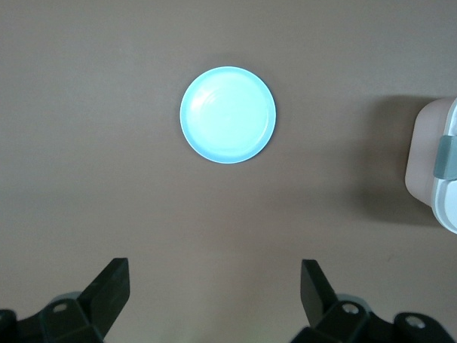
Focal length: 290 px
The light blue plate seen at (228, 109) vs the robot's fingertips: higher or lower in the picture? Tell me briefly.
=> In the picture, the light blue plate seen at (228, 109) appears higher than the robot's fingertips.
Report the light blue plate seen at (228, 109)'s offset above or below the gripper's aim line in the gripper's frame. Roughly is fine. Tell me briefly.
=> It's 13 centimetres up.
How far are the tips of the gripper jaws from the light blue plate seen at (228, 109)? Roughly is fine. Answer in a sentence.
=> The light blue plate seen at (228, 109) sits 44 centimetres from the gripper's fingertips.
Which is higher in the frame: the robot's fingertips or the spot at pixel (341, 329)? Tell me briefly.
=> In the frame, the robot's fingertips appear higher than the spot at pixel (341, 329).
